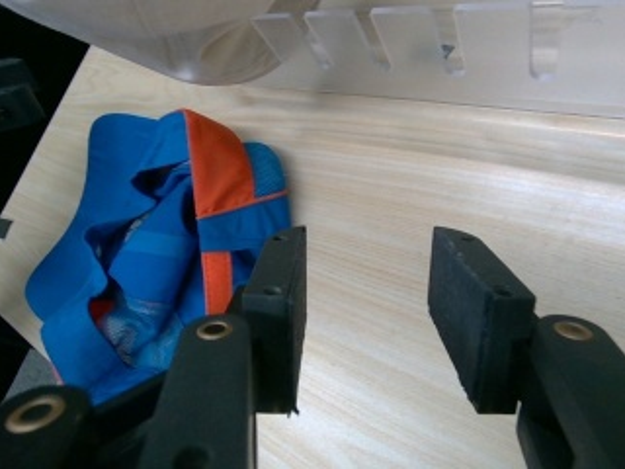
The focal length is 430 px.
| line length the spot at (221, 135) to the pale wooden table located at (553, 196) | 184 mm. |
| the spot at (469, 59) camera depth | 183 mm. |
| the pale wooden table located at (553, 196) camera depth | 182 mm. |
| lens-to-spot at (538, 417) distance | 67 mm. |
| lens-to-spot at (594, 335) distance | 65 mm. |
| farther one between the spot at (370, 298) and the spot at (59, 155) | The spot at (59, 155). |
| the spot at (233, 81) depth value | 242 mm. |
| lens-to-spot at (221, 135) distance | 259 mm. |
